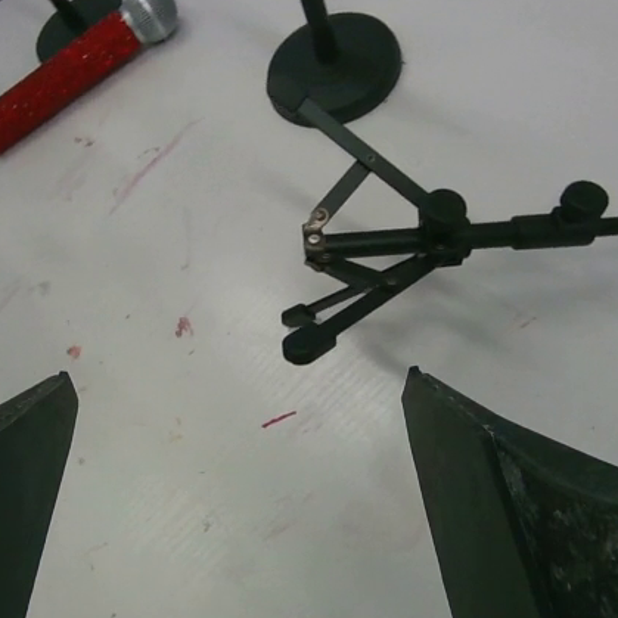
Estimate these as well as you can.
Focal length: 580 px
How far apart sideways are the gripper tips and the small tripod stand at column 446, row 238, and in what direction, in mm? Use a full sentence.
To line the gripper up with the small tripod stand at column 446, row 238, it needs to move 100 millimeters to the right.
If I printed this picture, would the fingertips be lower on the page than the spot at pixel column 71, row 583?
No.
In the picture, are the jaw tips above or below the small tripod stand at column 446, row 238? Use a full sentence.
In the picture, the jaw tips are below the small tripod stand at column 446, row 238.
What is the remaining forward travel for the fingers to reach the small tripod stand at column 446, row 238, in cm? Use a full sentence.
Moving straight along its axis, the tool tip reaches the level of the small tripod stand at column 446, row 238 after 14 centimeters.
